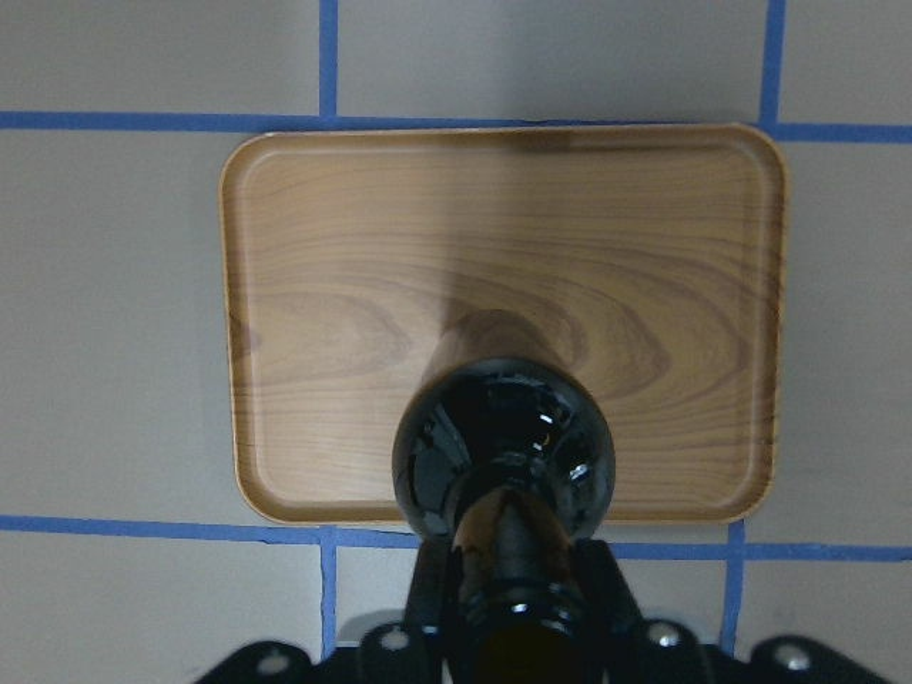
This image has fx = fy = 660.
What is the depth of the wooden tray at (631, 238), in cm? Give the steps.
Physical size: about 31.4 cm
Edge pixels: (230, 325), (779, 323)
Size in pixels = sqrt((779 - 230)^2 + (325 - 323)^2) = 549 px
Depth = focal length * physical size / size in pixels = 660 * 31.4 / 549 = 37.7 cm
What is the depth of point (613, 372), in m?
0.379
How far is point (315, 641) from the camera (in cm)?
40.9
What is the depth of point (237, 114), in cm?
37.0
